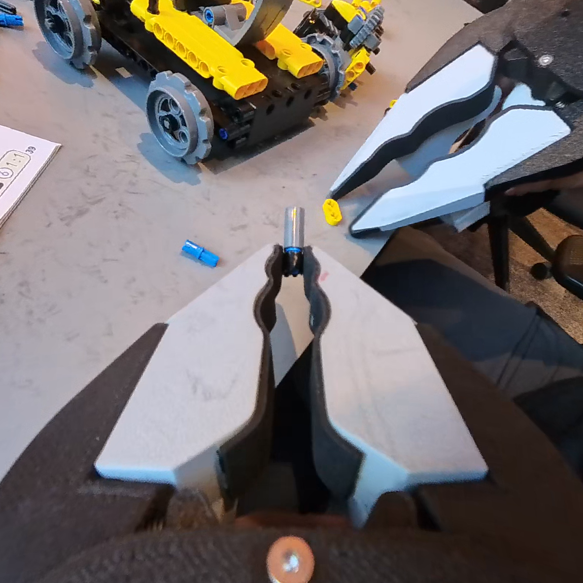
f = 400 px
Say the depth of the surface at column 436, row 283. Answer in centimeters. 34.9 cm from the camera.
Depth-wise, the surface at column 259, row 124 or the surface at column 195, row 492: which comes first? The surface at column 195, row 492, I think.
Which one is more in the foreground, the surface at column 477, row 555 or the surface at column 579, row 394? The surface at column 477, row 555, I think.
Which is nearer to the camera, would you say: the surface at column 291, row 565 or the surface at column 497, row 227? The surface at column 291, row 565, I think.
